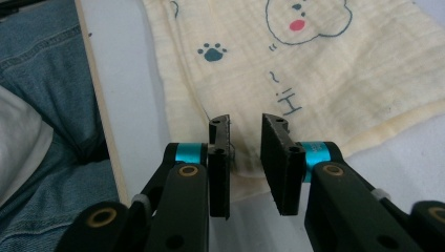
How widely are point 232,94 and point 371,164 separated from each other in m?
0.07

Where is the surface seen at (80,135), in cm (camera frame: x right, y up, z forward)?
(-18.3, -1.2, 29.3)

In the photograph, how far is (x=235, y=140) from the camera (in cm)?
9.9

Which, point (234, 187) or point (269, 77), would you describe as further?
point (269, 77)

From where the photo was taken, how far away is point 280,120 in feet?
0.29

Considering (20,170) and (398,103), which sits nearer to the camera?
(398,103)

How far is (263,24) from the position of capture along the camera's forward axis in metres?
0.14

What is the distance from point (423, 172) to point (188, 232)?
110 millimetres

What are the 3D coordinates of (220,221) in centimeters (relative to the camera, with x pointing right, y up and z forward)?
(-0.1, -4.2, 10.1)

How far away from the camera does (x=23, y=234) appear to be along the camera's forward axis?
0.17 metres

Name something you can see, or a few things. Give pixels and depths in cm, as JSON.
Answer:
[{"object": "cream cloth", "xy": [315, 68], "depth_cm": 12.7}]

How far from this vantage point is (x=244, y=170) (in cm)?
9.4

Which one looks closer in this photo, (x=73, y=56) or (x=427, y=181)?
(x=427, y=181)

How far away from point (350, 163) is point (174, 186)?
0.276 feet

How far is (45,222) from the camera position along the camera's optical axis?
0.600 feet

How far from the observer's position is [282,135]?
0.08 meters

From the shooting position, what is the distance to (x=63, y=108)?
274 millimetres
